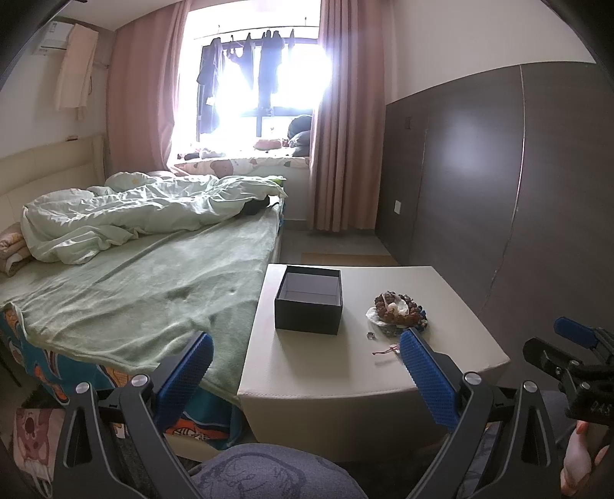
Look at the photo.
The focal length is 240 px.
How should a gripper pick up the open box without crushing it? Grip one side wall gently.
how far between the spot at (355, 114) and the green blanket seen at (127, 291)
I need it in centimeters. 183.9
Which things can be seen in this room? A bed with green bedding, pink curtains, a window with hanging clothes, a pale low table, an open box, a pile of beaded items and some gripper jaws.
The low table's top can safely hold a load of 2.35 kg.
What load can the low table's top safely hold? 2.35 kg
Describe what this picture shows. A wide-angle view of a bedroom, with an unmade bed beside a low table and gripper jaws in the foreground.
